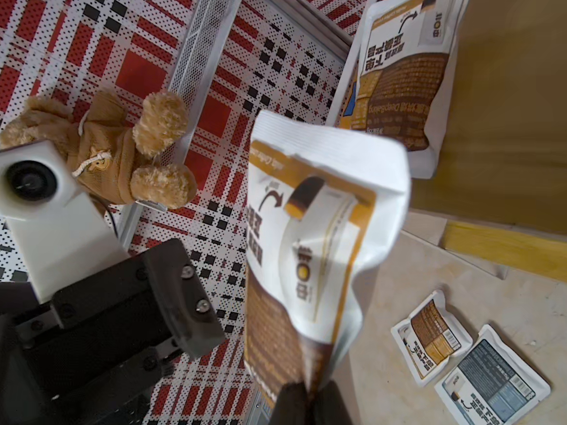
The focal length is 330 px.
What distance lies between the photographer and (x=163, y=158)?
2.005ft

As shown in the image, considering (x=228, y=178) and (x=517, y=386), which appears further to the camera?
(x=228, y=178)

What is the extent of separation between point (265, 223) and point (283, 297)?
0.074 ft

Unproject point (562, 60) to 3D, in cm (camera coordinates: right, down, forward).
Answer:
(13.6, -6.9, 15.1)

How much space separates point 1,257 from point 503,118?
0.742 meters

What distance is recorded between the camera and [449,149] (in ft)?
0.614

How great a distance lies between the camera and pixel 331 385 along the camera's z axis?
86 mm

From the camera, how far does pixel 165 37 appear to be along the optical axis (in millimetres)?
663

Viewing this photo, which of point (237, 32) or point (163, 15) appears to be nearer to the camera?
point (163, 15)

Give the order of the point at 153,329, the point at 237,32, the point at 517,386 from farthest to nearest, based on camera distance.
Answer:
the point at 237,32, the point at 517,386, the point at 153,329

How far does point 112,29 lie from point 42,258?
1.899 ft

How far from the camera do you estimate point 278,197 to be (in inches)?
4.01

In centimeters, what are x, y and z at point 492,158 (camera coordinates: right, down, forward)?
(11.0, -2.6, 16.4)

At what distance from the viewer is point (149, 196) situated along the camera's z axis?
1.746 ft

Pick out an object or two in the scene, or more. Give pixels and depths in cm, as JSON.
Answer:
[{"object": "brown-panel coffee bag", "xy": [306, 248], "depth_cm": 9.1}]

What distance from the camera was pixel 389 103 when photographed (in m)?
0.202

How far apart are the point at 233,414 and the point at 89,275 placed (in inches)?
31.05

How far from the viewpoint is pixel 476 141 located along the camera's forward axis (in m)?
0.174
